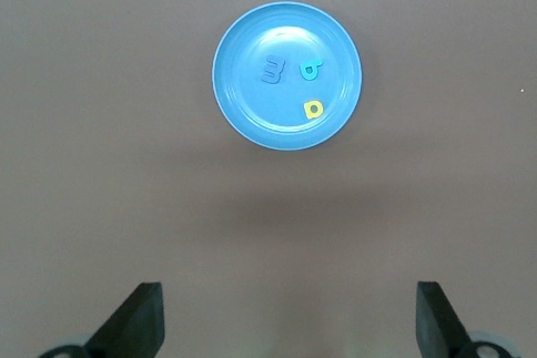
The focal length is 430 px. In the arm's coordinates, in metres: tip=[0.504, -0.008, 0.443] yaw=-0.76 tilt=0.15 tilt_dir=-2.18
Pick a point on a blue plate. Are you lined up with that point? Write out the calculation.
Blue plate: pixel (286, 73)
Going straight down, the gripper lands at: (303, 99)
Gap right in the picture ≈ -0.022 m
Gap up in the picture ≈ 0.036 m
Picture right, in the arm's axes = (cos(yaw), sin(yaw)) = (cos(-0.76), sin(-0.76)) = (0.725, -0.689)
Picture up, in the arm's axes = (-sin(yaw), cos(yaw)) = (0.689, 0.725)
Move = gap right * picture right + gap up * picture up = -0.022 * (0.725, -0.689) + 0.036 * (0.689, 0.725) = (0.009, 0.041) m
Target = tip + move = (0.504, -0.008) + (0.009, 0.041) = (0.513, 0.033) m
Distance to move = sqrt(0.009^2 + 0.041^2) = 0.042 m
Lined up (within 0.02 m)? 0.042 >= 0.02, so no
